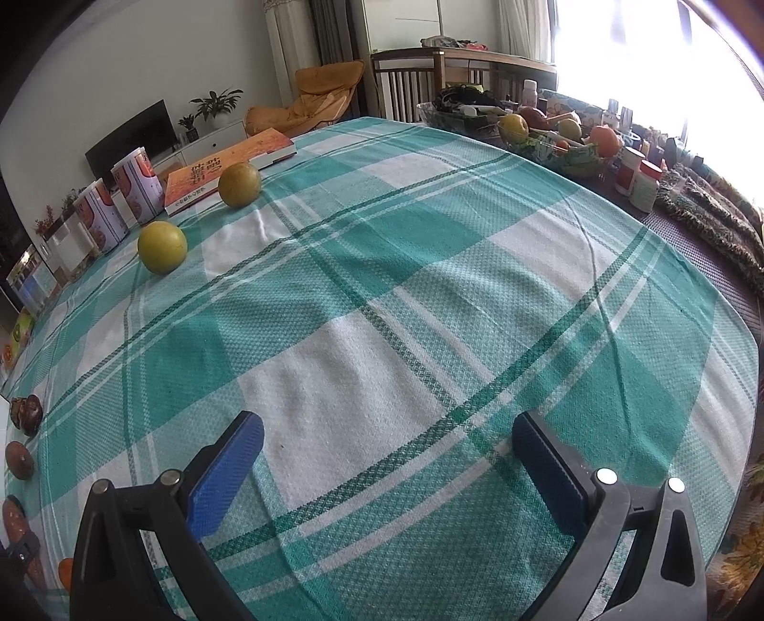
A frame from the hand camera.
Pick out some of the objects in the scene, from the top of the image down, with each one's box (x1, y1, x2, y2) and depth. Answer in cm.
1. tan leather armchair: [245, 60, 365, 138], 153.8 cm
2. green potted plant: [190, 89, 243, 129], 165.1 cm
3. fruit basket: [417, 102, 503, 146], 49.1 cm
4. green potted plant: [178, 114, 199, 143], 159.7 cm
5. yellow-green round fruit: [498, 114, 529, 144], 42.3 cm
6. yellow-green round fruit: [557, 119, 582, 141], 38.6 cm
7. fruit basket: [498, 125, 613, 179], 34.1 cm
8. orange book: [165, 128, 297, 215], 31.2 cm
9. yellow-green round fruit: [218, 162, 262, 209], 24.5 cm
10. yellow-green round fruit: [138, 221, 187, 275], 19.2 cm

